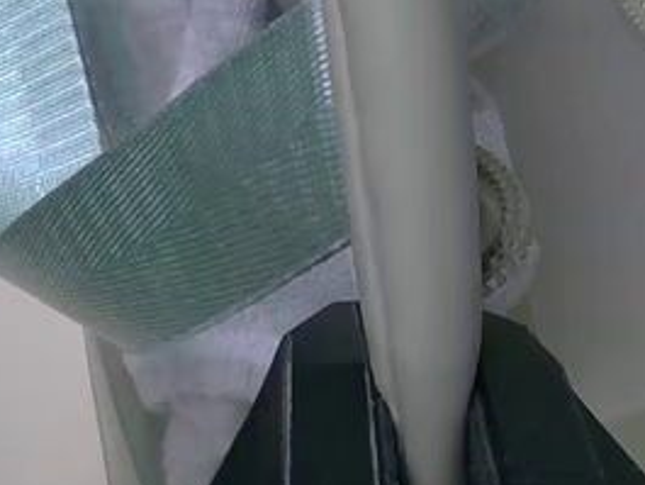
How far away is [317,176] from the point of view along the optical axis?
0.280 ft

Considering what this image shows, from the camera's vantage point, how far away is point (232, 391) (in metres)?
0.12

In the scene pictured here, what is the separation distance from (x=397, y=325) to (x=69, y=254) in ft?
0.19

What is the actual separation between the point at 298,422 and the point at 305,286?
0.04m

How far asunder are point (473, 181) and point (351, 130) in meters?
0.01

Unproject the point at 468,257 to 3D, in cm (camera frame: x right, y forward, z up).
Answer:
(1.1, 7.2, -0.1)

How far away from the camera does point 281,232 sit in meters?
0.09

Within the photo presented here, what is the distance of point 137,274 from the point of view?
0.366 ft

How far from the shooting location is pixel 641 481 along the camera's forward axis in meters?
0.07

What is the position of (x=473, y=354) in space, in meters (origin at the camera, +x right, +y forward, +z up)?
(0.011, 0.071, -0.008)

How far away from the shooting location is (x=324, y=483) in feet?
0.21

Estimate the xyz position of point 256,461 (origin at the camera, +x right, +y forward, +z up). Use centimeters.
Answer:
(-0.5, 6.6, -1.5)

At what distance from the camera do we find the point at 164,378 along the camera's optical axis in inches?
4.99

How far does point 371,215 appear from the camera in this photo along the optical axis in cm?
7.3

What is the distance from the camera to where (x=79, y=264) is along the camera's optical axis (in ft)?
0.38
